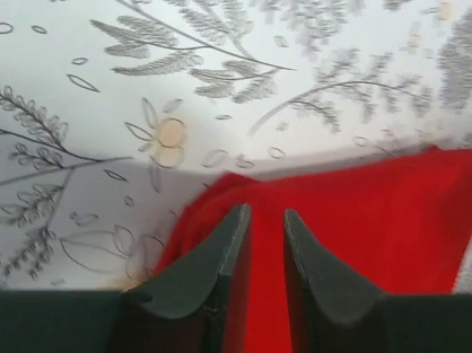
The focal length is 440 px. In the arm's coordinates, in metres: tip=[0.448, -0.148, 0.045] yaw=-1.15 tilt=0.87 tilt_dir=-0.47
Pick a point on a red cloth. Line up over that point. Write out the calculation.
Red cloth: pixel (398, 217)
Where the gripper would land: (222, 195)
Error right in the picture ≈ 0.100 m
Error up in the picture ≈ -0.038 m
Picture right, in the arm's axes = (cos(yaw), sin(yaw)) = (cos(-1.15), sin(-1.15)) = (0.408, -0.913)
Picture up, in the arm's axes = (-sin(yaw), cos(yaw)) = (0.913, 0.408)
Move = error right × picture right + error up × picture up = 0.100 × (0.408, -0.913) + (-0.038) × (0.913, 0.408) = (0.006, -0.107) m
Target = tip + move = (0.448, -0.148) + (0.006, -0.107) = (0.454, -0.255) m
Length of the move = √(0.006² + (-0.107)²) = 0.107 m
Lined up to begin with (within 0.02 m)? 0.107 ≥ 0.02, so no
